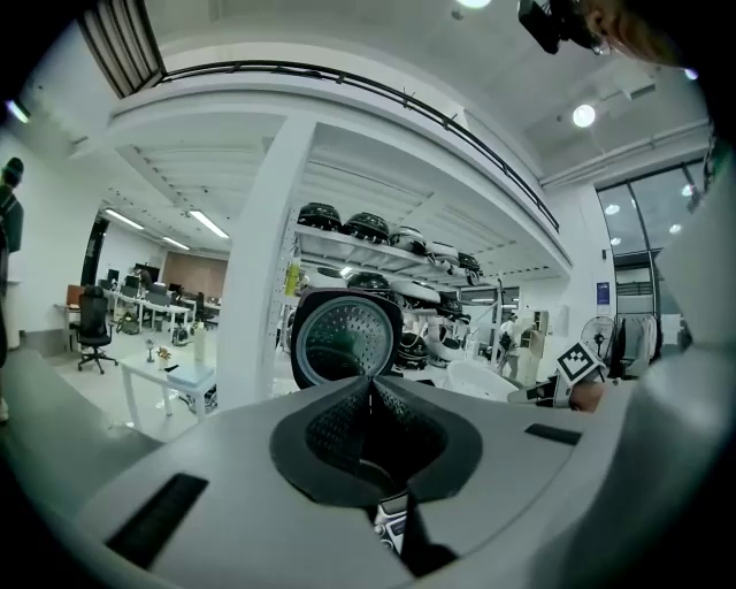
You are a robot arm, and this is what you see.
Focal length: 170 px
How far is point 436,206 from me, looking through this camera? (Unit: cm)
194.1
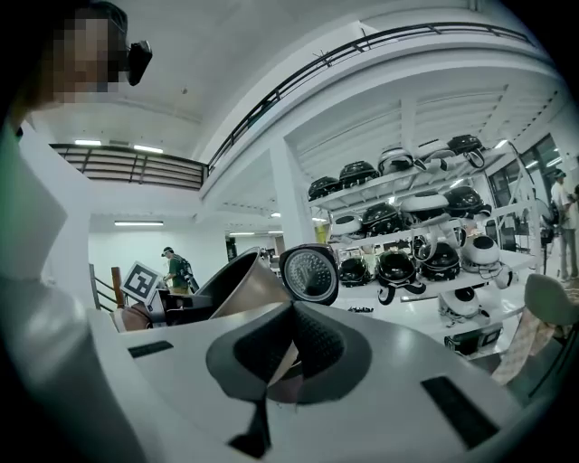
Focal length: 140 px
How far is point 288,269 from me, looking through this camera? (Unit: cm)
61.7
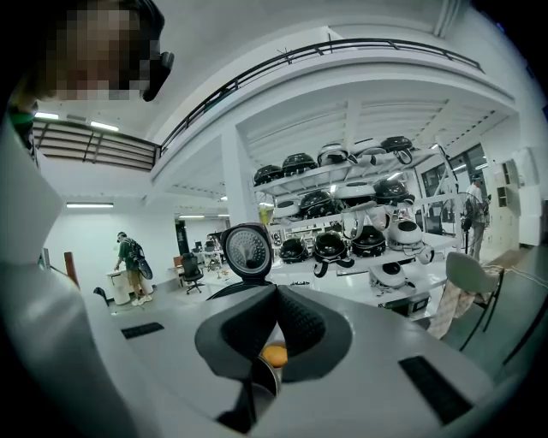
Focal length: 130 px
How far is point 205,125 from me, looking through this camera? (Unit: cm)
136.6
